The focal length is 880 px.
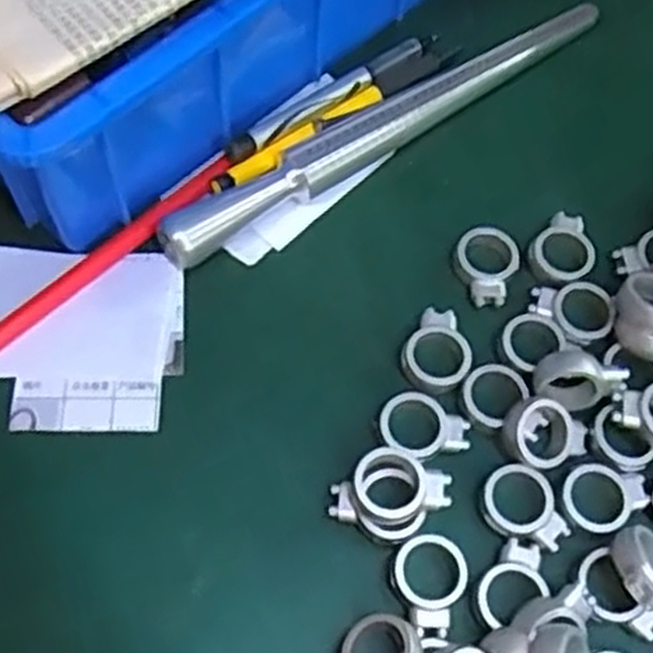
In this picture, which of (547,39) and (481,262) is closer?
(481,262)

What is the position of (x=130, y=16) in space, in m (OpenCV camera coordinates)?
(-0.062, -0.098, 0.282)

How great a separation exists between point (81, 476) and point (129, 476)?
0.67 inches

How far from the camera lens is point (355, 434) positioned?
1.078ft

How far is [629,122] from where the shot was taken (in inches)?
16.00

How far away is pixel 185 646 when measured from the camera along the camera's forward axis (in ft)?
0.979

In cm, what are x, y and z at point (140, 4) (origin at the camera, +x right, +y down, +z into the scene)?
(-5.9, -10.2, 28.4)

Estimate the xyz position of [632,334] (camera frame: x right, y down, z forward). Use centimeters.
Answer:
(11.9, 0.3, 33.9)

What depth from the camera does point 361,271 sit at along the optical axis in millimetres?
361

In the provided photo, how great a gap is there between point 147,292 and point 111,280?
0.016 metres

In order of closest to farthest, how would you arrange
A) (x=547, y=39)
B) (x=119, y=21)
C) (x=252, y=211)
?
1. (x=119, y=21)
2. (x=252, y=211)
3. (x=547, y=39)

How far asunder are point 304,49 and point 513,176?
0.106 m

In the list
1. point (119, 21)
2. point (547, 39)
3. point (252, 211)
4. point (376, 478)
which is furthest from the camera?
point (547, 39)

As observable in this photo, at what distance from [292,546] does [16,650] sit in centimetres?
9.8

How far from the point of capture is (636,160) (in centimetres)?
39.7

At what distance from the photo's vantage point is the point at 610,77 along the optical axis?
1.371 ft

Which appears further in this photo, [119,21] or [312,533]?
[312,533]

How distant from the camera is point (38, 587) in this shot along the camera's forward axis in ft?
0.999

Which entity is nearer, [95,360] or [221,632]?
[221,632]

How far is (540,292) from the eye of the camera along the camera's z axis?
0.355 metres

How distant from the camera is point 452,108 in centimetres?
39.4

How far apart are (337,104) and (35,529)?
0.694ft

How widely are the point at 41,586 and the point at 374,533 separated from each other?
116 mm
